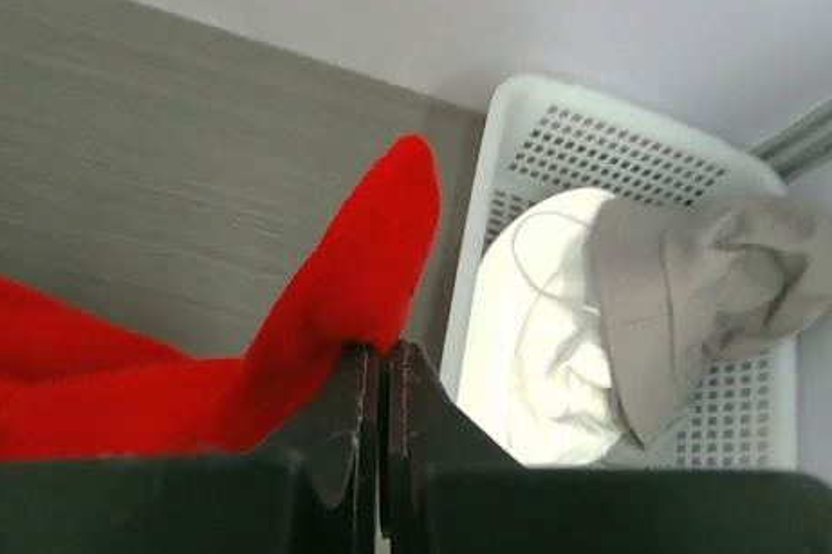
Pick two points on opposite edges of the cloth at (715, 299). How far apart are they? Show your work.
Actual size: about 14.1 cm
Edge pixels: (644, 204), (756, 353)
Size in pixels = sqrt((756 - 644)^2 + (353 - 204)^2) = 186 px
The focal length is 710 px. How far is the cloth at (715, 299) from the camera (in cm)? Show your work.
Depth = focal length * actual size / size in pixels = 710 * 14.1 / 186 = 53.8 cm
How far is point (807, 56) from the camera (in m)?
0.510
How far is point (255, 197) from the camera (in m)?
0.552
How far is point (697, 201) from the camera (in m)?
0.620
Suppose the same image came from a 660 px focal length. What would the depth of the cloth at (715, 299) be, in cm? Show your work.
Depth = focal length * actual size / size in pixels = 660 * 14.1 / 186 = 50.0 cm
